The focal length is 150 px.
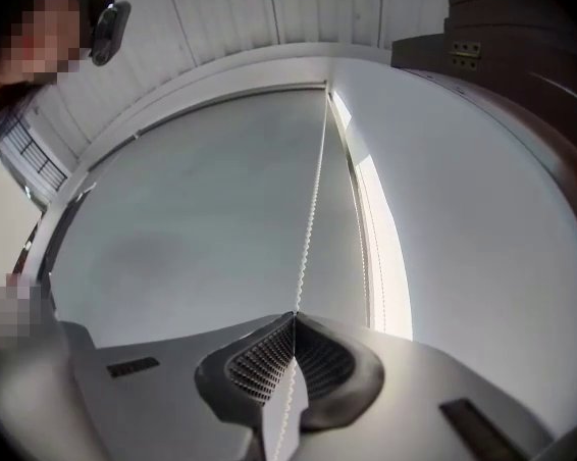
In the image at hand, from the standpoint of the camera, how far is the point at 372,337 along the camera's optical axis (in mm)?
63

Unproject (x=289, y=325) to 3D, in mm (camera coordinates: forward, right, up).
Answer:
(92, 0, -63)

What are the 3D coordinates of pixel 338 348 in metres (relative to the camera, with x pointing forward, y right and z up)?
(0.062, 0.024, -0.058)

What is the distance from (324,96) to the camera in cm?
72.2

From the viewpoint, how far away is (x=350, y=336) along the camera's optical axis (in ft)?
0.22

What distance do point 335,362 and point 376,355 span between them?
2.2cm

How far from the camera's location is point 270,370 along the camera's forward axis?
0.07 metres

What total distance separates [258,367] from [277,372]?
0.03m

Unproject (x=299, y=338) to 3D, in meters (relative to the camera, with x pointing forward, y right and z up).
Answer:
(0.091, 0.007, -0.072)

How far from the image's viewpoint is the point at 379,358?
0.154 feet

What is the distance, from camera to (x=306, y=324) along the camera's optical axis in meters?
0.09

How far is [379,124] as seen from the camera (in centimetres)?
22.0

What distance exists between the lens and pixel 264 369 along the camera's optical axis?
69 millimetres

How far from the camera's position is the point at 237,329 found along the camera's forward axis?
0.255ft
